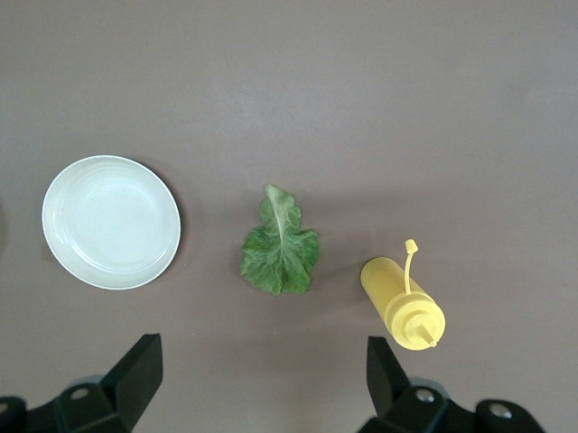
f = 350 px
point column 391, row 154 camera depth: 51.6 cm.
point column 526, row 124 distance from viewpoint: 51.2 cm.
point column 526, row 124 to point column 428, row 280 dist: 27.4 cm.
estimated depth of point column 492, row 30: 48.7 cm.
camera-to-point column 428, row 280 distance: 55.3 cm.
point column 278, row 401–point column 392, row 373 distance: 54.0 cm.
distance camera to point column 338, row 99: 50.0 cm.
